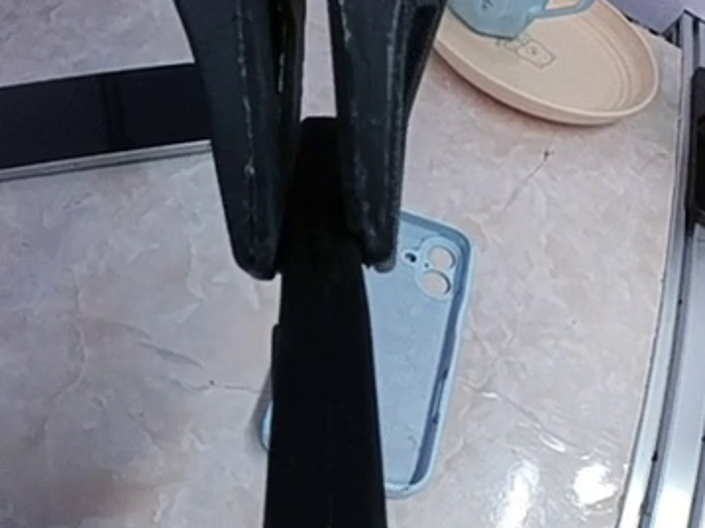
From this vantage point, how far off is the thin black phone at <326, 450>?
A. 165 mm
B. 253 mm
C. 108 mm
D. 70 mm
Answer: D
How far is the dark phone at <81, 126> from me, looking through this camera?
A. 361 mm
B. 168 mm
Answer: A
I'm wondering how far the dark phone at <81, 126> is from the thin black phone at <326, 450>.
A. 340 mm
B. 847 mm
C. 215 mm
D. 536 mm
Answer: A
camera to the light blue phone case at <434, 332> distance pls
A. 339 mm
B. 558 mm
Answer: A
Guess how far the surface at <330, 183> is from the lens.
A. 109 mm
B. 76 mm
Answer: A
